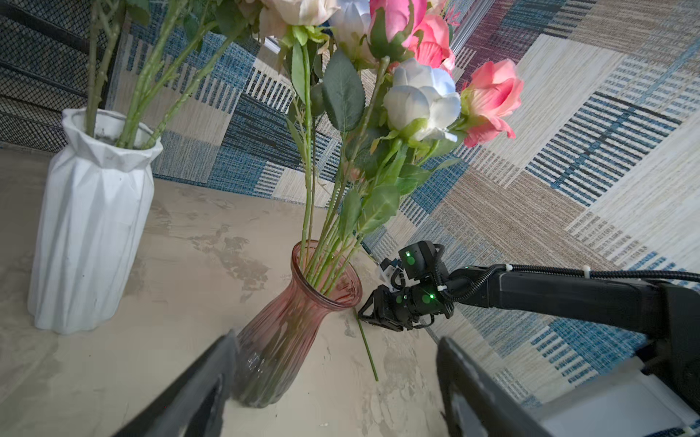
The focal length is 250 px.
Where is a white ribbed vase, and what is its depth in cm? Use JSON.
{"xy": [86, 219], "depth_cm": 22.5}
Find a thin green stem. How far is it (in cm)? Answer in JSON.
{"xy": [367, 348], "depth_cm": 54.6}
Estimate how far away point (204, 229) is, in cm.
53.7
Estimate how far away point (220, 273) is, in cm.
47.6
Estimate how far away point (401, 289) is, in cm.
53.7
